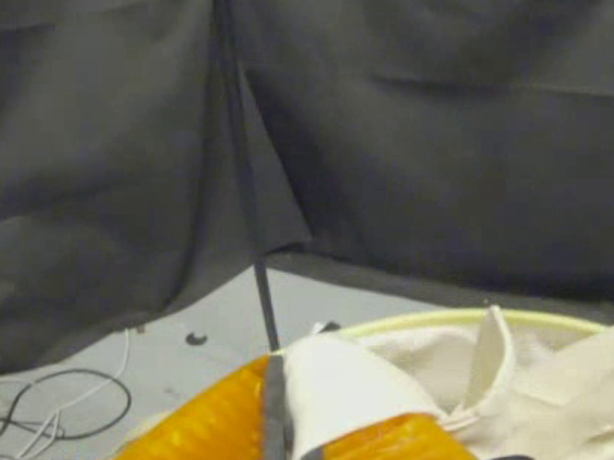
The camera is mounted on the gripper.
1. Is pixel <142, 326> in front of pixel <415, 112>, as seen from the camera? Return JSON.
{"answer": false}
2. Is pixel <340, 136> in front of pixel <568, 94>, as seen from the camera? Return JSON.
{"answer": false}
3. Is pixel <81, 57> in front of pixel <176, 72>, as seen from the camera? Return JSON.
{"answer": true}
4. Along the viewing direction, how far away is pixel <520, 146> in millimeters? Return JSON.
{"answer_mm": 787}
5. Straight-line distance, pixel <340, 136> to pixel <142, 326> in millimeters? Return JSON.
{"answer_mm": 650}
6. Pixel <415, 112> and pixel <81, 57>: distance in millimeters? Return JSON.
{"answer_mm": 618}
